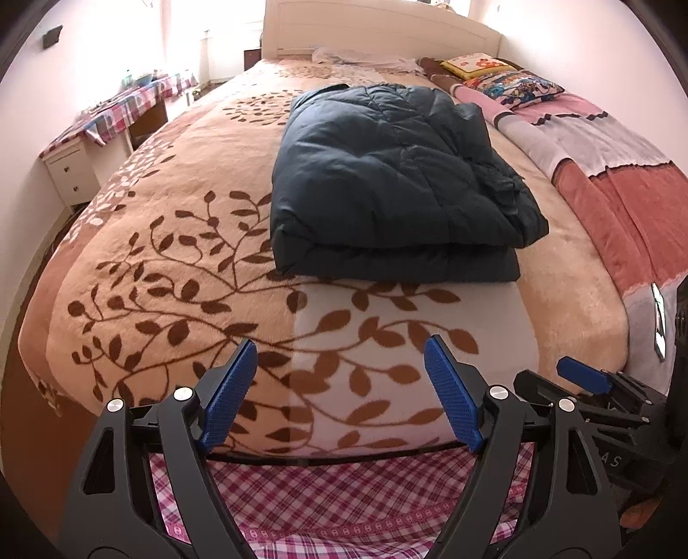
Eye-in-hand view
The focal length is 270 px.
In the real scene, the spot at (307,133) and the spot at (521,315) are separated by 27 centimeters, point to point.
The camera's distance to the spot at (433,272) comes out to 22 centimeters.
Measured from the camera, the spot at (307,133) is 22 centimeters away.
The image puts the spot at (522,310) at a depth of 22 centimeters.
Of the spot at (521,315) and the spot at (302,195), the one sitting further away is the spot at (521,315).
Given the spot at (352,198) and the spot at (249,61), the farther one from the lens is the spot at (249,61).
